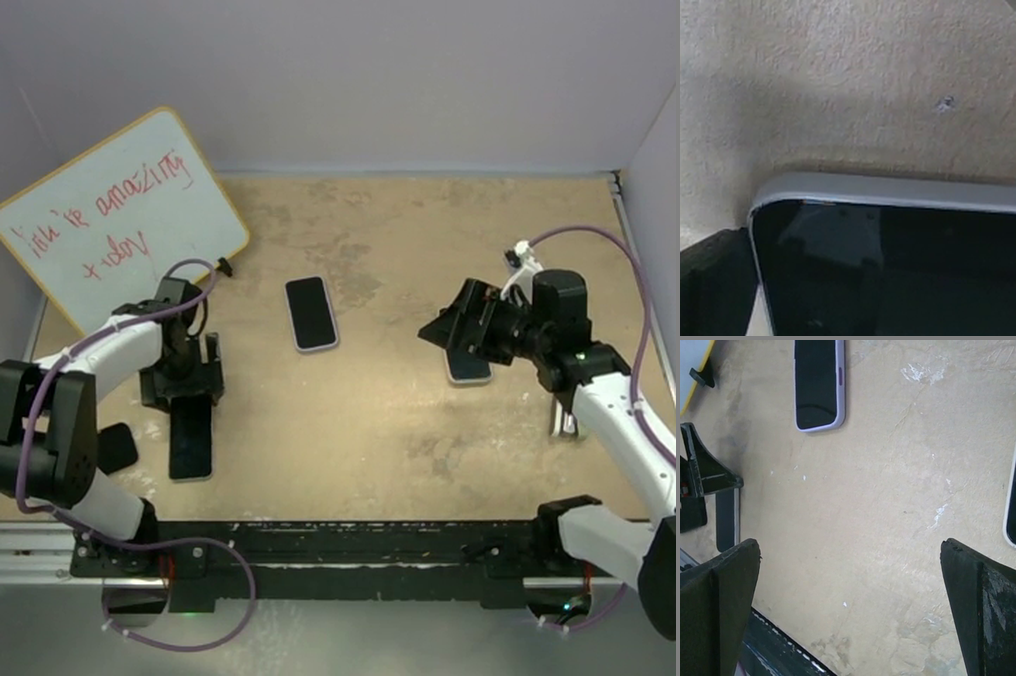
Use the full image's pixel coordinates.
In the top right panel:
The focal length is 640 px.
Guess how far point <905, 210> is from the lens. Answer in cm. 13.3
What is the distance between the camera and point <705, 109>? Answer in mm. 137
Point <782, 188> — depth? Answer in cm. 13.8
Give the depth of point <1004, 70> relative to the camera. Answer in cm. 11.9
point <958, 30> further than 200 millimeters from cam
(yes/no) no
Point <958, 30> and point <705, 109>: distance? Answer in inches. 2.2
